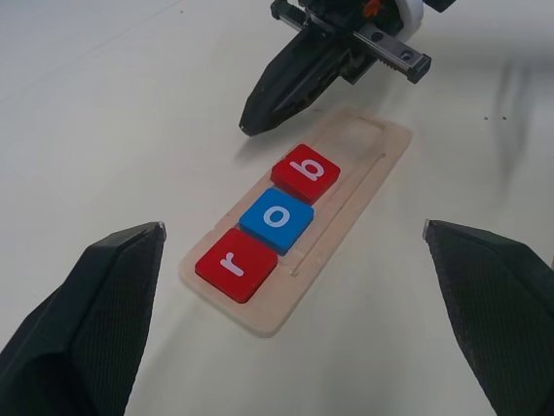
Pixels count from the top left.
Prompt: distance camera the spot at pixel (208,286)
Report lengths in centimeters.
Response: 20.0 centimeters

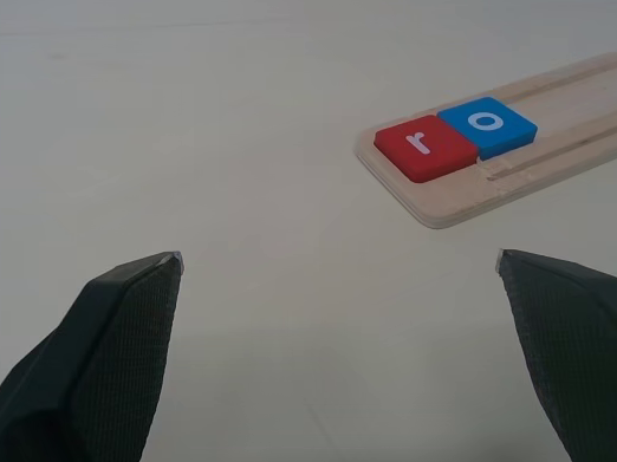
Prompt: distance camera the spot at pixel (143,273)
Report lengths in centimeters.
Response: 8.4 centimeters

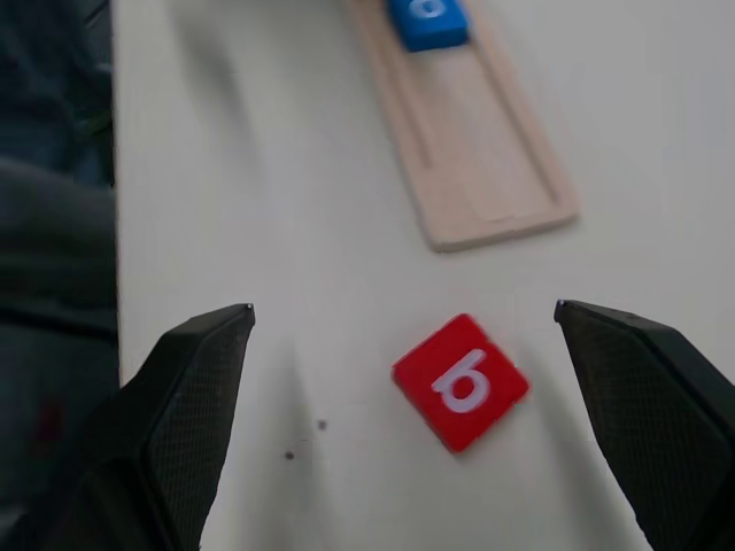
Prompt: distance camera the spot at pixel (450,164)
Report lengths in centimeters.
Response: 17.3 centimeters

